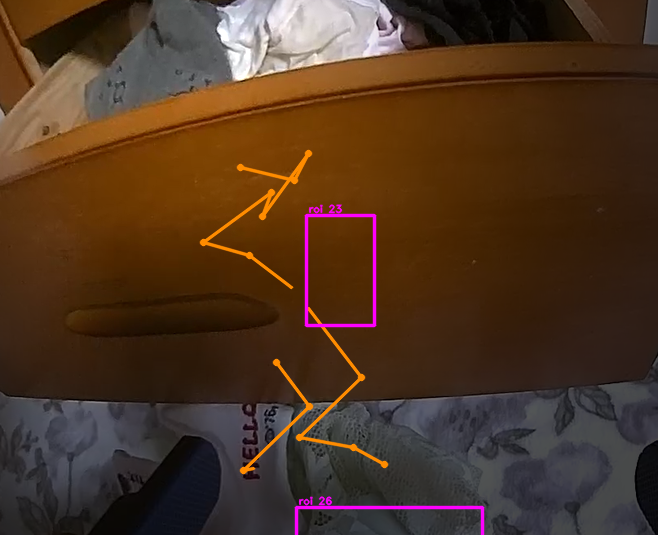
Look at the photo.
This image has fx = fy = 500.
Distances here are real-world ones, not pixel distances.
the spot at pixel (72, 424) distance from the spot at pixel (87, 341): 26.5 cm.
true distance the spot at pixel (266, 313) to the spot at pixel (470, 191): 8.2 cm.
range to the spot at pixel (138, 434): 37.9 cm.
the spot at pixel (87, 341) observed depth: 20.1 cm.
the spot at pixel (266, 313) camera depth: 16.8 cm.
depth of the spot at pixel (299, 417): 21.9 cm.
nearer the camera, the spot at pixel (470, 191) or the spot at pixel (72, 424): The spot at pixel (470, 191).
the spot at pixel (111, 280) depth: 16.6 cm.
